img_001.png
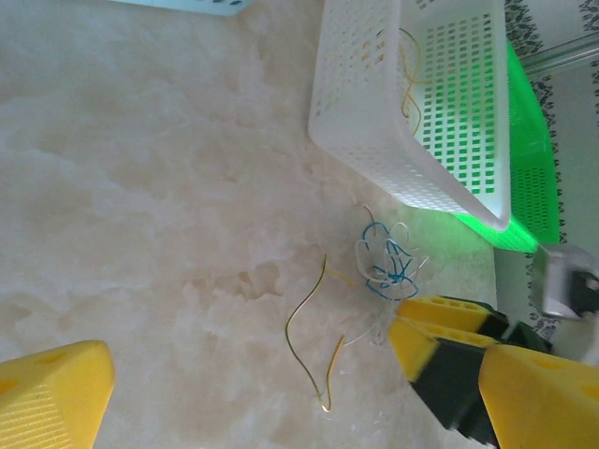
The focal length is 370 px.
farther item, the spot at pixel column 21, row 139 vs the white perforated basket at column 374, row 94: white perforated basket at column 374, row 94
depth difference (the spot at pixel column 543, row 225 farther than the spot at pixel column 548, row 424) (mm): 601
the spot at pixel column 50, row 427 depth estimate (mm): 73
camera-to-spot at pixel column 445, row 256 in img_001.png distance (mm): 525
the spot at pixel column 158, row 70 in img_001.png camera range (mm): 227
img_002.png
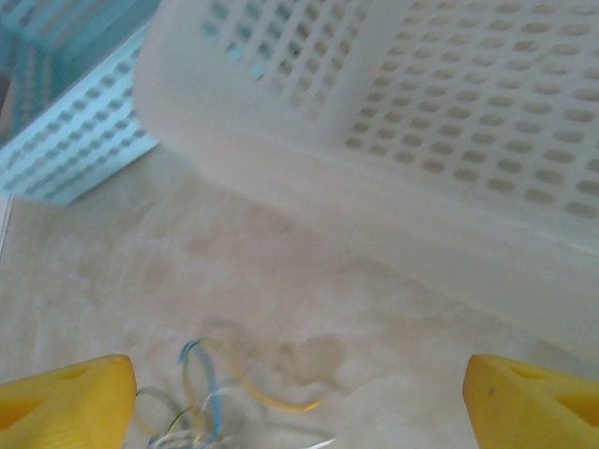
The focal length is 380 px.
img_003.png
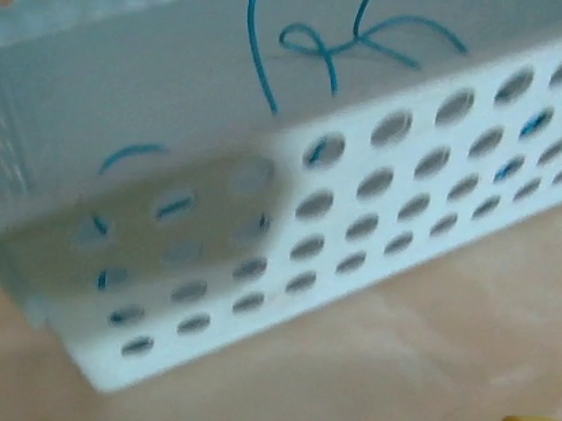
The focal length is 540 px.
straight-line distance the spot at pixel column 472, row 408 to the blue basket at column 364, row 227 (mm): 57
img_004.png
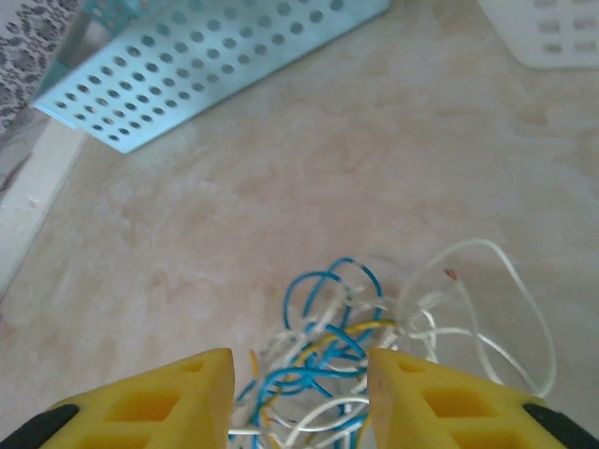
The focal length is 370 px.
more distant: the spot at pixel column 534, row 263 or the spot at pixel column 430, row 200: spot at pixel column 430, row 200
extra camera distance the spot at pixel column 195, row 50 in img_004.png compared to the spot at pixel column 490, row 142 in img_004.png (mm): 93
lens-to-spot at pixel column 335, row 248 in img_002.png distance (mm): 208
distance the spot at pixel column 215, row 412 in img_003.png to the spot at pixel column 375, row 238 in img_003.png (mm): 62
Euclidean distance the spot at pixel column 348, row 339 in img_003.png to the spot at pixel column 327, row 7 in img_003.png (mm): 179
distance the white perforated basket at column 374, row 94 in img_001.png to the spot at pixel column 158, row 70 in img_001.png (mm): 137
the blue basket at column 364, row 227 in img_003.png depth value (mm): 134
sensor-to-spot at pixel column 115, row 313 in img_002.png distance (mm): 286
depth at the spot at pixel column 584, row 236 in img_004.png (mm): 127
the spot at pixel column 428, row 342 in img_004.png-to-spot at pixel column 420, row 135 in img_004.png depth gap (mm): 45
